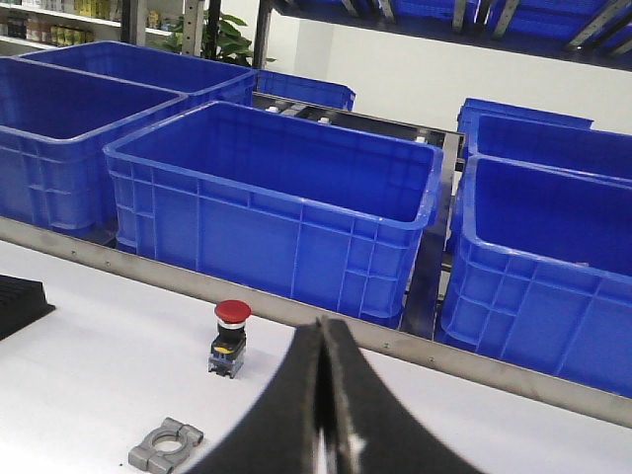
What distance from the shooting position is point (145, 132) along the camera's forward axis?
2.327 ft

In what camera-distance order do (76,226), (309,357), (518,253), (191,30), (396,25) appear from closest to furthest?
1. (309,357)
2. (518,253)
3. (76,226)
4. (191,30)
5. (396,25)

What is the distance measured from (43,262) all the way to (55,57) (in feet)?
2.06

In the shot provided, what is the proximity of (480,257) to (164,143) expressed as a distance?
1.624 feet

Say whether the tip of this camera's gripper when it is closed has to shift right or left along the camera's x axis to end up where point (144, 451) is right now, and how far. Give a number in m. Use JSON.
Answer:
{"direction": "left", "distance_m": 0.144}

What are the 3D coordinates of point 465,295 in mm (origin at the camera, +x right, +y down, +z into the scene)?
(179, 82, 574)

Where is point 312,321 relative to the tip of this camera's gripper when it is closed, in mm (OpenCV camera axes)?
(-4, 94, 524)

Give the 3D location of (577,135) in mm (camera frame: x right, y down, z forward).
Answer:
(555, -189, 1031)

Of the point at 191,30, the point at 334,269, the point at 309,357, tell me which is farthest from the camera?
the point at 191,30

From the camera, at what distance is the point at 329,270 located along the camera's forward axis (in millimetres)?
611

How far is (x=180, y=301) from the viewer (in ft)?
2.16

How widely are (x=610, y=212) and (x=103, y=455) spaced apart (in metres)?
0.77

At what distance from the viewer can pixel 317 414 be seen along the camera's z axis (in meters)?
0.08

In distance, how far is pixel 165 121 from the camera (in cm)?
76.0

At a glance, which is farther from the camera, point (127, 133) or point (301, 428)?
point (127, 133)

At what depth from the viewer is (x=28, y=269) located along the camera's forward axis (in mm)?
674

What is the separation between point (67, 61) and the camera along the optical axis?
1.14 meters

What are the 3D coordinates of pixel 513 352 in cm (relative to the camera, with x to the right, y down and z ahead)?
(24.0, 15.1, 58.7)

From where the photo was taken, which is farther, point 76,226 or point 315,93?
point 315,93

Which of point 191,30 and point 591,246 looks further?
point 191,30

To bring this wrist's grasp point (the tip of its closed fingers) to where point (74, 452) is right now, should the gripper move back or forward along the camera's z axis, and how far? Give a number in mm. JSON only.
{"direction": "forward", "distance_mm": 295}

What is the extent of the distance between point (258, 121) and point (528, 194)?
1.574 ft

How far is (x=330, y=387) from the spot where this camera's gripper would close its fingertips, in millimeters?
30

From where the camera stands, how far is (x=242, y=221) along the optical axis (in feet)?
2.03

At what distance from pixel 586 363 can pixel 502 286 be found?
13.6 cm

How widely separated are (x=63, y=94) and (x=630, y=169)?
1163 millimetres

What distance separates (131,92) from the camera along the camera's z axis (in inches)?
36.23
